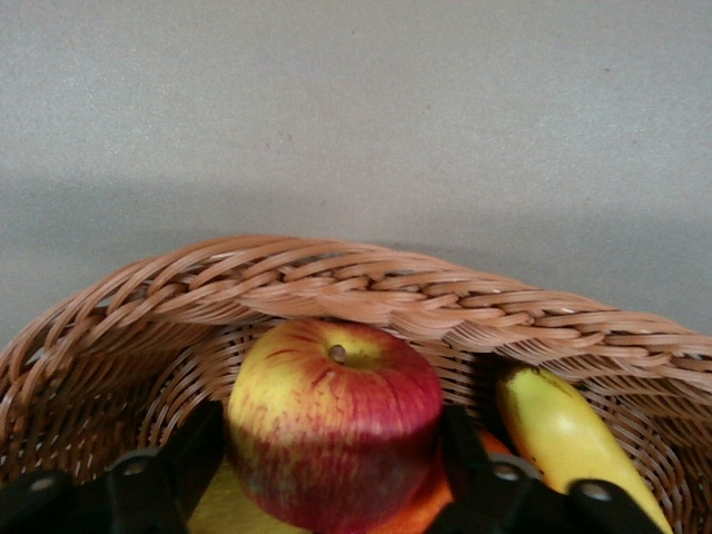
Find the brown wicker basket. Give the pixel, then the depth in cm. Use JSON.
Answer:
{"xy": [334, 278], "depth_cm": 12.8}

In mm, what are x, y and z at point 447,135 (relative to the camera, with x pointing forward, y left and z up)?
(178, -36, 56)

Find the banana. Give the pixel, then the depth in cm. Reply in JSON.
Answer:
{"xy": [569, 439], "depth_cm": 15.7}

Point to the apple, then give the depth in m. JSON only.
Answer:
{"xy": [334, 417], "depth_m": 0.124}

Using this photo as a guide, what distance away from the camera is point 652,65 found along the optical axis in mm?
172

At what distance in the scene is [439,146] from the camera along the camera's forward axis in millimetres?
178

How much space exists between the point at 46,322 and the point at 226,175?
0.280 ft

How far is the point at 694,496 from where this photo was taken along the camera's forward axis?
195 millimetres

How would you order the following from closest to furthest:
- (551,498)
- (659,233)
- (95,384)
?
1. (551,498)
2. (95,384)
3. (659,233)

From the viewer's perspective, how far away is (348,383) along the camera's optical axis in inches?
5.13

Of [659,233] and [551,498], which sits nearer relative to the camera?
[551,498]

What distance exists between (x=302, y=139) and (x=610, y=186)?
0.13 metres

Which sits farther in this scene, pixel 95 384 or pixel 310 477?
pixel 95 384

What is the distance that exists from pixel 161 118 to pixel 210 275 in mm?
89

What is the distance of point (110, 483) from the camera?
10.3 cm

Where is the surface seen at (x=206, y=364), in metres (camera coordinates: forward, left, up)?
(0.188, 0.067, -0.040)

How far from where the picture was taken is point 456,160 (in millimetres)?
179

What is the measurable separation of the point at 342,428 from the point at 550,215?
12.6 cm

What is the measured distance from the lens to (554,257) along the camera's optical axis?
187 mm

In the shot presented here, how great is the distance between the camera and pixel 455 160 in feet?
0.59
